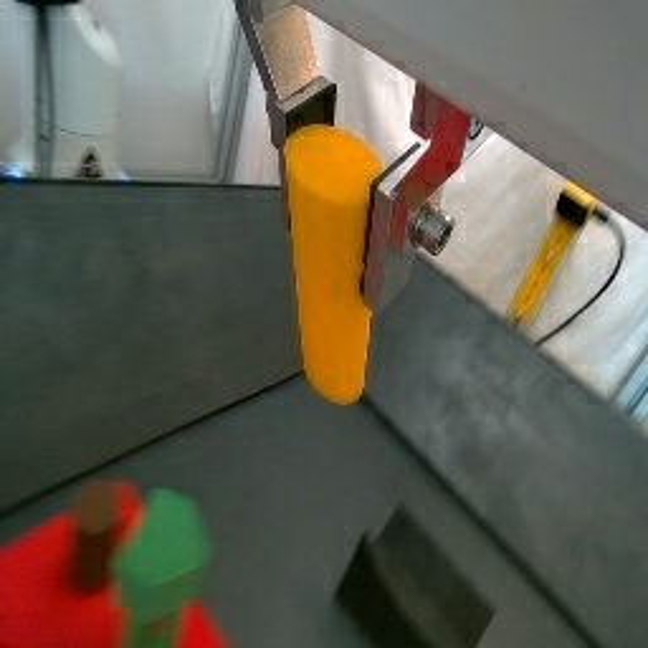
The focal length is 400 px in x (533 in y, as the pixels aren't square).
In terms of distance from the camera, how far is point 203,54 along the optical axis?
97.9 cm

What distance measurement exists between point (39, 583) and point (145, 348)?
0.197 m

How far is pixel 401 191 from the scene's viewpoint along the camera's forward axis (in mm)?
110

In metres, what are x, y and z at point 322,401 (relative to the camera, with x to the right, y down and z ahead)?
(0.009, 0.081, 0.576)

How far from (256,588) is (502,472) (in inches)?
13.60

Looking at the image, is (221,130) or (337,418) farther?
(221,130)

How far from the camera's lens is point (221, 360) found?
0.490 metres

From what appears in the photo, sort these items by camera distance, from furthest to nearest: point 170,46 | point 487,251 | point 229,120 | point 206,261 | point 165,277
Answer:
point 229,120 > point 170,46 > point 487,251 > point 206,261 > point 165,277

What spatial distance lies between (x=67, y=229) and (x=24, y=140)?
0.758 feet

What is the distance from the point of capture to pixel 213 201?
1.643 feet

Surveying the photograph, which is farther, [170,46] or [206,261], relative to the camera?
[170,46]

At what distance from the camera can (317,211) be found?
0.406ft

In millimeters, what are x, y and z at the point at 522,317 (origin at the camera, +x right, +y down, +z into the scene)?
(330, -11, 630)

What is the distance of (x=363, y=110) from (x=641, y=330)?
538mm

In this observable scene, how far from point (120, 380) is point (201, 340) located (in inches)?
3.90

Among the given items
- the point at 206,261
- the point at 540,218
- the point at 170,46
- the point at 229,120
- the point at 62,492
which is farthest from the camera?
the point at 229,120

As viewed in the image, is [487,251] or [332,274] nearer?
[332,274]

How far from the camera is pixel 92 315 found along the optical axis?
1.265ft

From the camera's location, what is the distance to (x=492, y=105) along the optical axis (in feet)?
0.244

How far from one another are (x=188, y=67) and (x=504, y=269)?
0.807 m

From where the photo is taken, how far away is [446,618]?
397 millimetres

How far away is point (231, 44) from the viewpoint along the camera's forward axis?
95.7cm

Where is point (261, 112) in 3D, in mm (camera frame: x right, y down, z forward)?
(-134, -396, 974)
